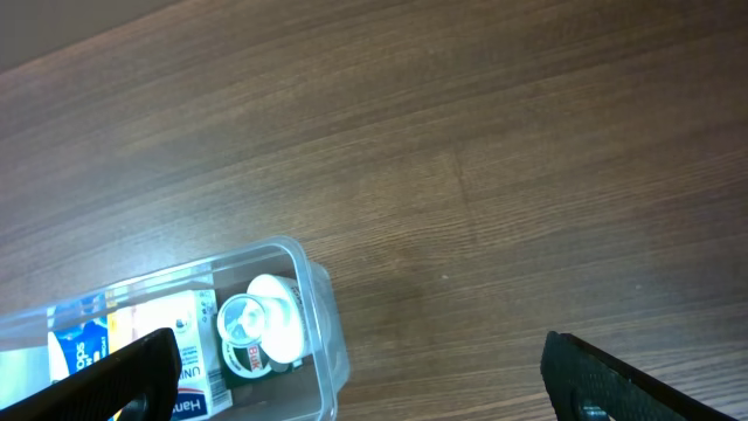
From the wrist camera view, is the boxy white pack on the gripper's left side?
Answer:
Yep.
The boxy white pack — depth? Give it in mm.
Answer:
323
